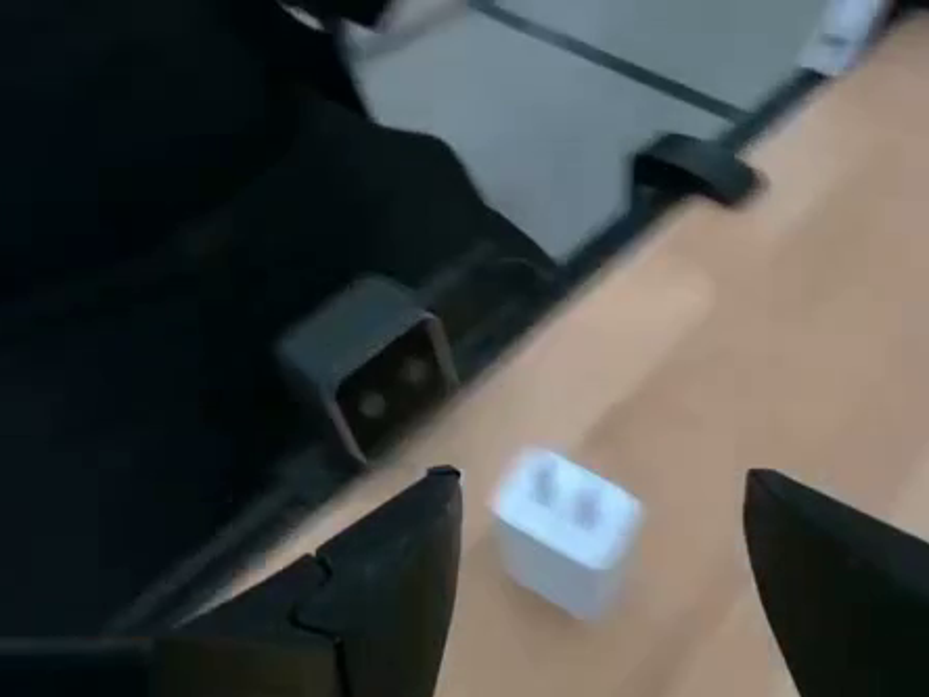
left/right + up/down from the gripper axis to the small white two-prong adapter
(Unit: inches) -> 0.1 inches to the left; 1.5 inches down.
Question for the scene: gripper goes 4.4 inches ahead in its facing direction — is the small white two-prong adapter still beyond it? -> No.
